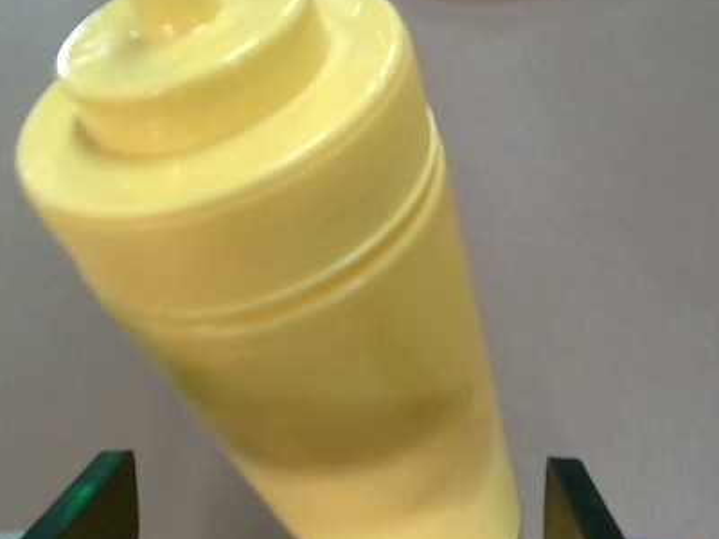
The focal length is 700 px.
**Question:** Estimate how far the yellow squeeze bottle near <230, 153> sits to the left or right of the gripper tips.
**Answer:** left 1.0 centimeters

